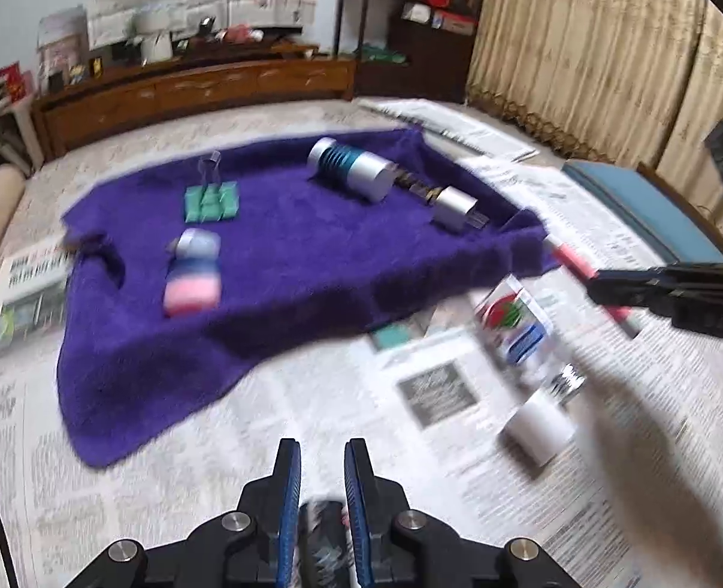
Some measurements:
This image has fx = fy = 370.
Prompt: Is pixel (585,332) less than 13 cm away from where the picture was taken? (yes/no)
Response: No

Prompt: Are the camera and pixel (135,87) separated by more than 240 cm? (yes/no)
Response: No

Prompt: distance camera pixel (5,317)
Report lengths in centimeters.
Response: Approximately 18.0 cm

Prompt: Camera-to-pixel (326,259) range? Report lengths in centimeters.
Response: Approximately 25.1 cm

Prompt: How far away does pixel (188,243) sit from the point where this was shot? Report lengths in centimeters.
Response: Approximately 21.5 cm

